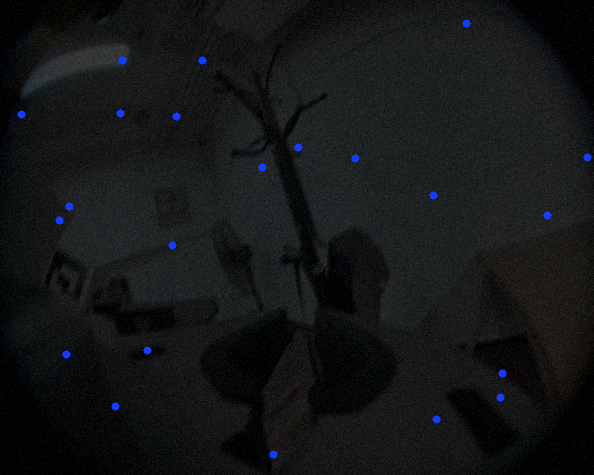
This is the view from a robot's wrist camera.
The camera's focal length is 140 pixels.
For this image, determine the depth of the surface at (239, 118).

132.1cm.

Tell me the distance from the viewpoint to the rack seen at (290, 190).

38.7cm.

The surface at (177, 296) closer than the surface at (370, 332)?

Nope.

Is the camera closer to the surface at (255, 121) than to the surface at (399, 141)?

Nope.

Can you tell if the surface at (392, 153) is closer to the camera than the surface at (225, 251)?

Yep.

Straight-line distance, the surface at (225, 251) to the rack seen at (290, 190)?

125.7cm.

